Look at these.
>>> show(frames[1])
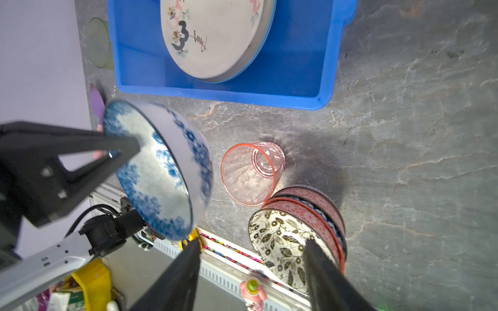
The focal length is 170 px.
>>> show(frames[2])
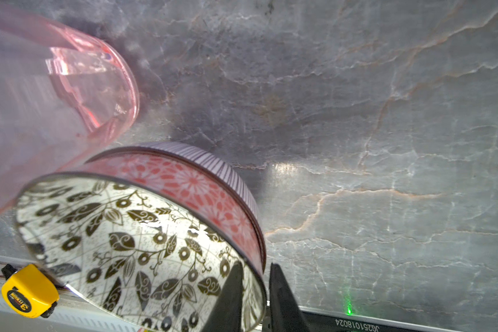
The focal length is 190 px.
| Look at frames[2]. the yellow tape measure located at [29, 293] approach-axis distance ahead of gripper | 8.7cm |
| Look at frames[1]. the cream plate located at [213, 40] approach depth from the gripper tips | 26.9cm |
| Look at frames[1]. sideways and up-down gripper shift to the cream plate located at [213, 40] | Left 6.0cm; up 10.9cm |
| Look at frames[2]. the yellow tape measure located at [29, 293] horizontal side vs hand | Left |
